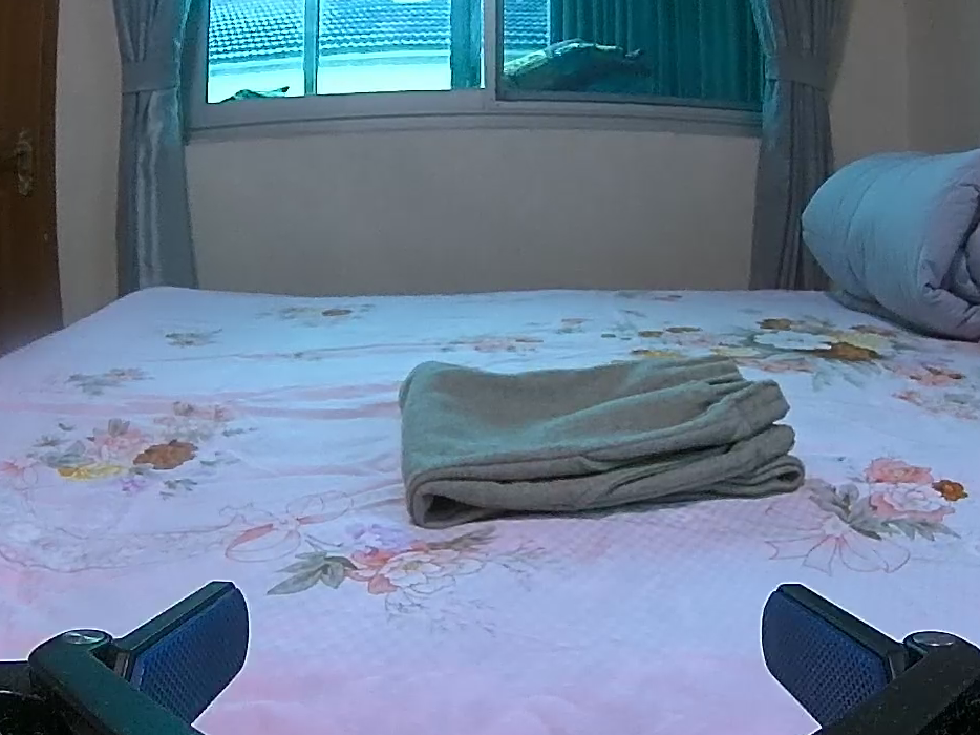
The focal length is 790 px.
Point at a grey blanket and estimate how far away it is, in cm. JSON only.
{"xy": [651, 431], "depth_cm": 53.8}
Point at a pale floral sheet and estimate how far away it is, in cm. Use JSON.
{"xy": [184, 440], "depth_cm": 66.3}
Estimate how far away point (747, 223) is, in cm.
200.4
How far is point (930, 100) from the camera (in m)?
1.80
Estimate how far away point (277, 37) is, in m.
1.89
